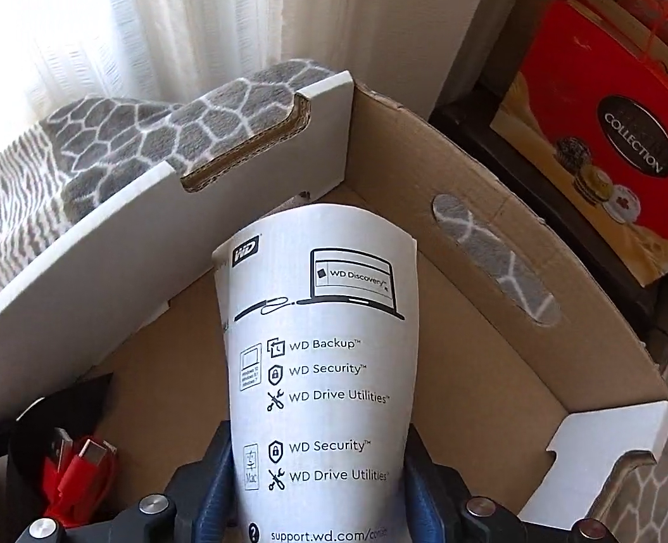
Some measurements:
Q1. Which one is more in the foreground, the spot at column 456, row 381 or the spot at column 466, row 111?
A1. The spot at column 456, row 381.

Q2. How far away does the spot at column 14, row 372 sit from the point where this was shot (centimetres)? No need to be exact.
A2. Approx. 10cm.

Q3. how far is it the spot at column 466, row 111 to the spot at column 456, row 381
[centimetres] No need to be exact.
A3. Approx. 48cm.

